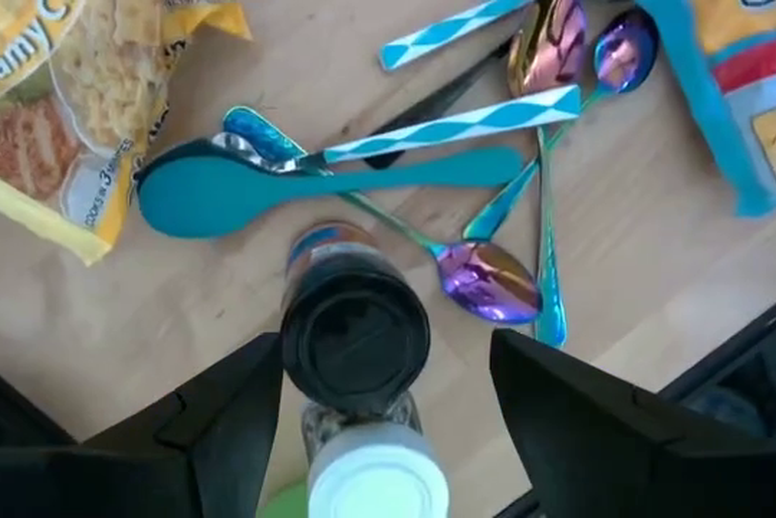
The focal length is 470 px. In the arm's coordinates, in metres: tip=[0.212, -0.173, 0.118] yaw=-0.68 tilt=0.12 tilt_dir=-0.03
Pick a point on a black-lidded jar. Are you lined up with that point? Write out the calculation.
Black-lidded jar: at (354, 321)
Where the gripper would land: (367, 307)
Error right in the image ~ -0.005 m
Error up in the image ~ -0.004 m
Image right, in the arm's axes = (cos(yaw), sin(yaw)) = (cos(-0.68), sin(-0.68)) = (0.778, -0.629)
Image up, in the arm's axes = (-sin(yaw), cos(yaw)) = (0.629, 0.778)
Move = error right * image right + error up * image up = -0.005 * (0.778, -0.629) + (-0.004) * (0.629, 0.778) = (-0.006, 0.000) m
Target = tip + move = (0.212, -0.173) + (-0.006, 0.000) = (0.206, -0.173) m
Distance to move = sqrt((-0.006)**2 + 0.000**2) = 0.006 m
Lined up (within 0.02 m)? 0.006 < 0.02, so yes
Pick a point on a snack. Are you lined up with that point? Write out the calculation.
Snack: at (22, 101)
Where the gripper would land: (367, 307)
Error right in the image ~ -0.115 m
Error up in the image ~ 0.060 m
Image right, in the arm's axes = (cos(yaw), sin(yaw)) = (cos(-0.68), sin(-0.68)) = (0.778, -0.629)
Image up, in the arm's axes = (-sin(yaw), cos(yaw)) = (0.629, 0.778)
Move = error right * image right + error up * image up = -0.115 * (0.778, -0.629) + 0.060 * (0.629, 0.778) = (-0.052, 0.119) m
Target = tip + move = (0.212, -0.173) + (-0.052, 0.119) = (0.160, -0.054) m
Distance to move = sqrt((-0.052)**2 + 0.119**2) = 0.130 m
Lined up (within 0.02 m)? 0.130 >= 0.02, so no
